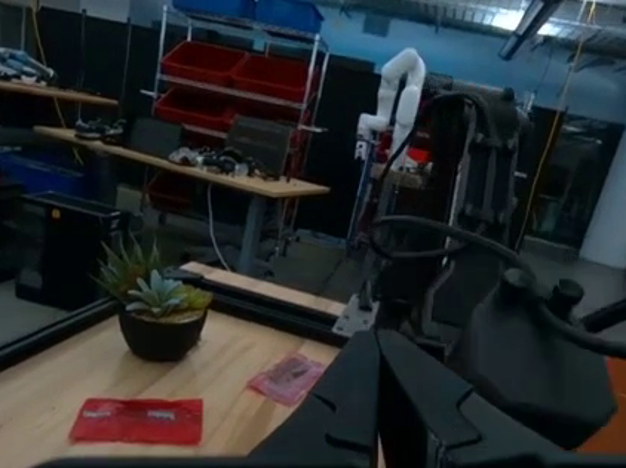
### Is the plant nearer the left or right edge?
Left

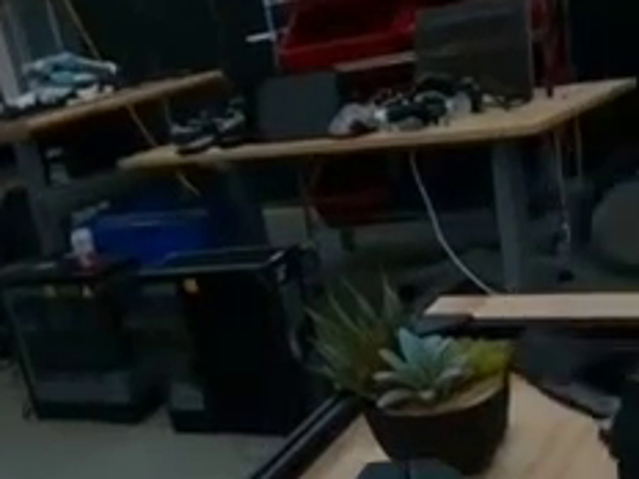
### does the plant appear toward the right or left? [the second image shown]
Right

